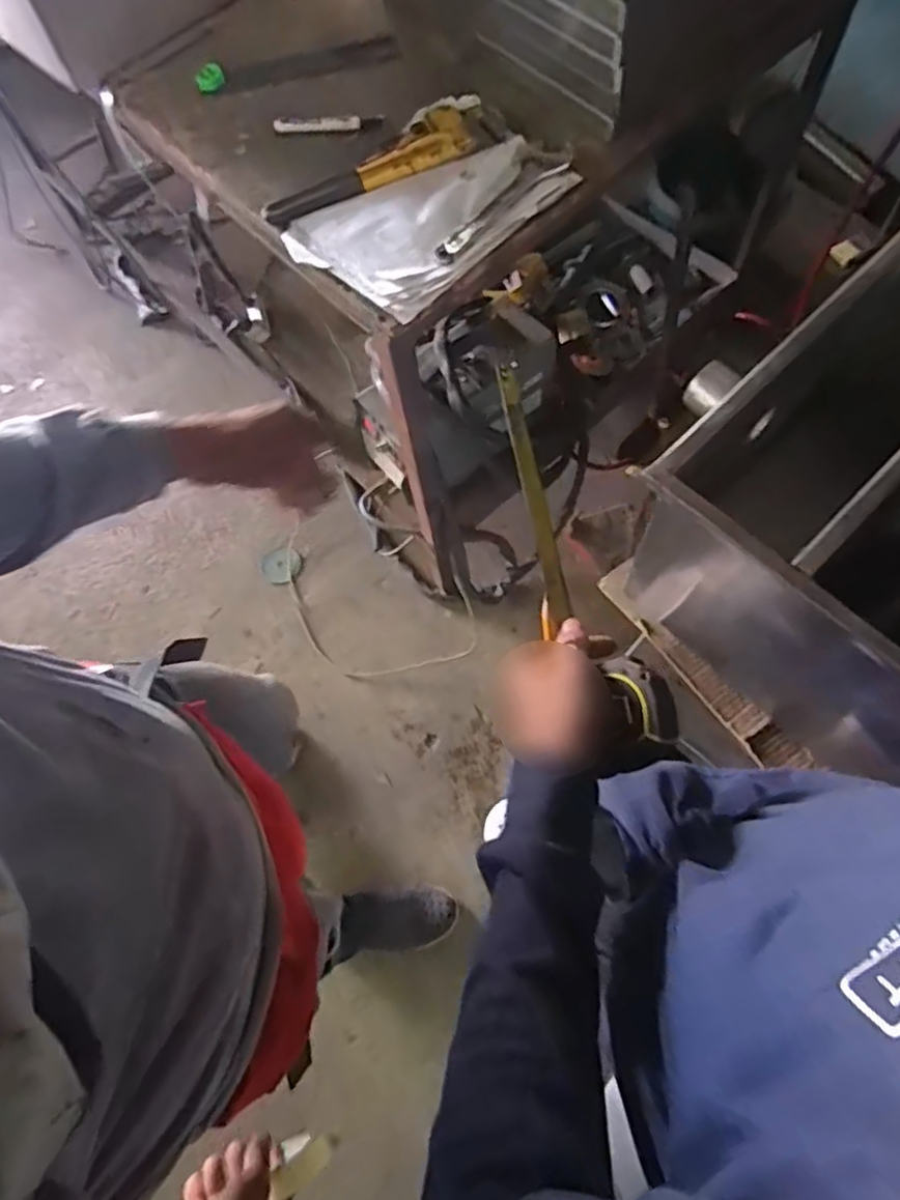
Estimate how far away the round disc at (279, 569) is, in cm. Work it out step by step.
Edges: (260, 564), (304, 564)
Actual size ≈ 9.6 cm
Size in the image = 304 - 260 = 44 px
Focal length ≈ 700 px
Distance from the camera = focal length · actual size / size in the image = 700 · 9.6 / 44 = 152.7 cm
